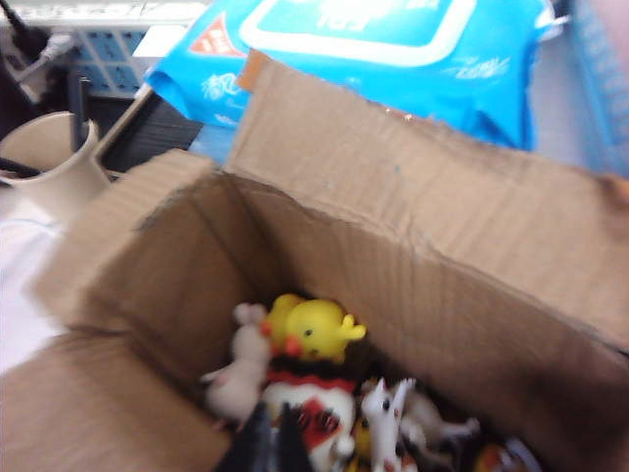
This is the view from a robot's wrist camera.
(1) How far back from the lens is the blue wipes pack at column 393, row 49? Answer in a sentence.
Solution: From where the picture was taken, the blue wipes pack at column 393, row 49 is about 20.7 cm away.
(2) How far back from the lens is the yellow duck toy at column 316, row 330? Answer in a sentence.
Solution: From where the picture was taken, the yellow duck toy at column 316, row 330 is about 25.0 cm away.
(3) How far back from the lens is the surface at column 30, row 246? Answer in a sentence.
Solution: From where the picture was taken, the surface at column 30, row 246 is about 40.3 cm away.
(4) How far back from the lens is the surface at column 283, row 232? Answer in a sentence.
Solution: From where the picture was taken, the surface at column 283, row 232 is about 23.0 cm away.
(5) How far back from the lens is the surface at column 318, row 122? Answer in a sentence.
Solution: From where the picture was taken, the surface at column 318, row 122 is about 20.0 cm away.
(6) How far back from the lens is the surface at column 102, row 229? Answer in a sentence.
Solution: From where the picture was taken, the surface at column 102, row 229 is about 21.0 cm away.
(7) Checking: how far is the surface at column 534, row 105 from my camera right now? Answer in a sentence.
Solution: The estimated depth of the surface at column 534, row 105 from the camera is 21.1 cm.
